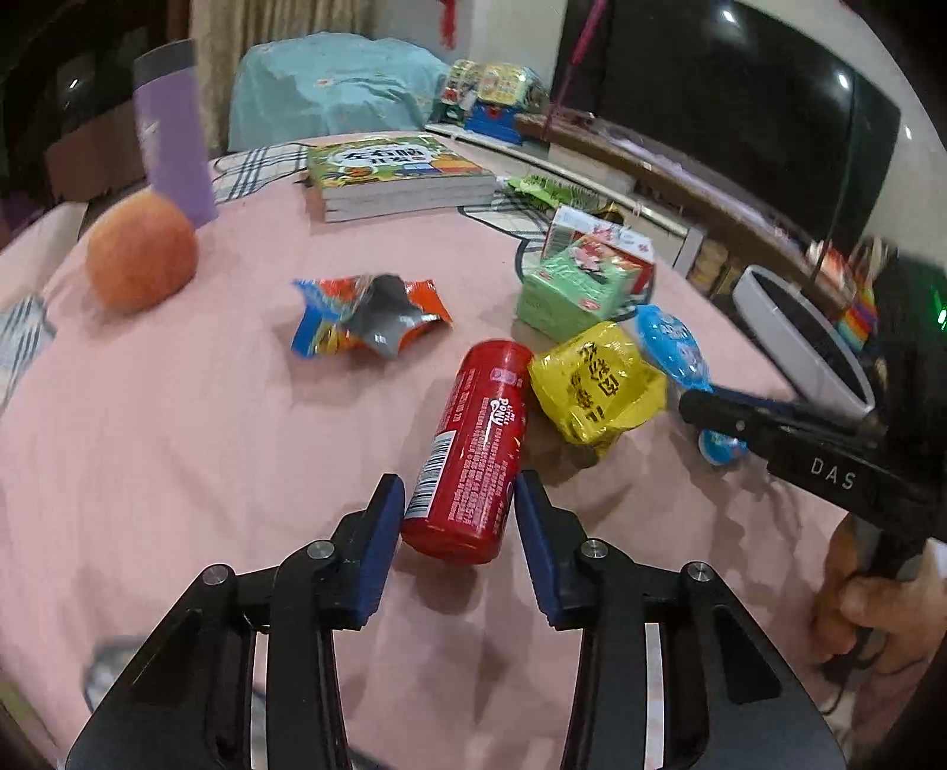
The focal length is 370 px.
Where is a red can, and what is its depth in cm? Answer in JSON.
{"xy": [474, 451], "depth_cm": 11.3}
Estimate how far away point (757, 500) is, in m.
0.145
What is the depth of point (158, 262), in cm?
17.6
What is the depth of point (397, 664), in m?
0.097
